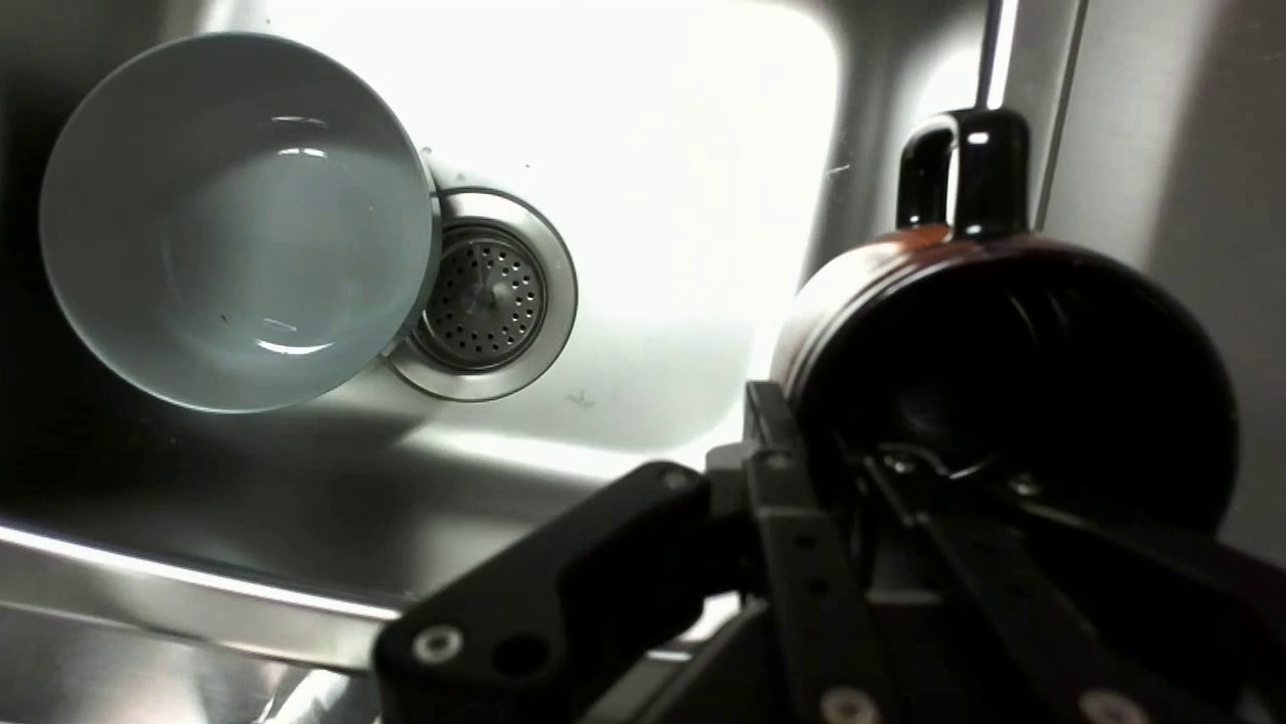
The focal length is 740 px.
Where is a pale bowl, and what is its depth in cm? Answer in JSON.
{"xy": [235, 220], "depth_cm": 39.7}
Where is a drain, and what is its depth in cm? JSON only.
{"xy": [485, 297], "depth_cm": 39.8}
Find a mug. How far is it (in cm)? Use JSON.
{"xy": [1064, 372], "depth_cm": 17.8}
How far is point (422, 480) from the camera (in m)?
0.40
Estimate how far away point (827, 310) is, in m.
0.16
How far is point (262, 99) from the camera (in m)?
0.38
